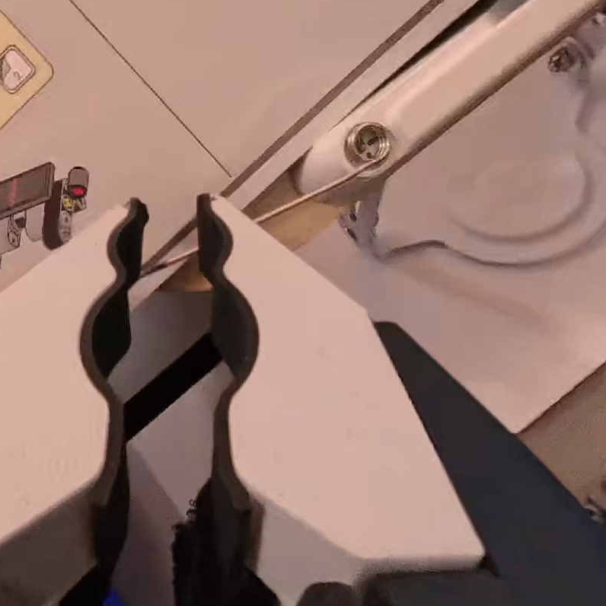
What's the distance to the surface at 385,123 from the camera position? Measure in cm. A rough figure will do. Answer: 15
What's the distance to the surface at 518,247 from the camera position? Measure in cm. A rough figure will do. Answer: 32
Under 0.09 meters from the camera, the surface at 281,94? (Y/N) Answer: N
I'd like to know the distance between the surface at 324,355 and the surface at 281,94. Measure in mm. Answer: 88
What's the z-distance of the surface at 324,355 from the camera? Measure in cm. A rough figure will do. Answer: 9
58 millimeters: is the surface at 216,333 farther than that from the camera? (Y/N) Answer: Y
